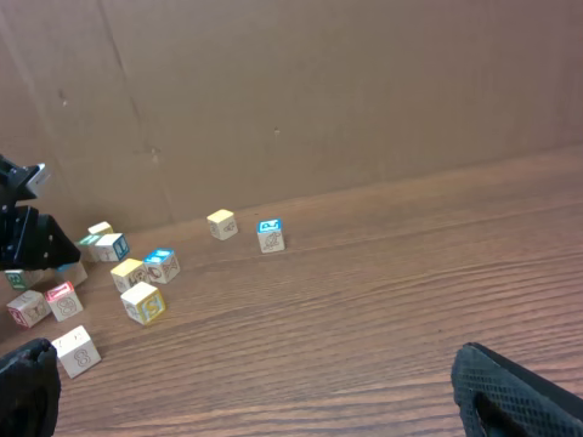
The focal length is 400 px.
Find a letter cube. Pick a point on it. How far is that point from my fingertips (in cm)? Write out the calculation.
Where the fingertips would meet: at (264, 361), depth ≈ 9.5 cm
Letter cube: at (29, 308), depth ≈ 44.8 cm
Forward = object depth - fingertip depth = 44.8 - 9.5 = 35.3 cm
Right of the fingertips ≈ -26.9 cm
Down from the fingertips ≈ 7.1 cm
Straight-line distance = √(forward² + right² + down²) = √(35.3² + (-26.9)² + 7.1²) = 44.9 cm
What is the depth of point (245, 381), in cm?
32.0
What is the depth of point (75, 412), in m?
0.33
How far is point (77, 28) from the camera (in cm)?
52.1
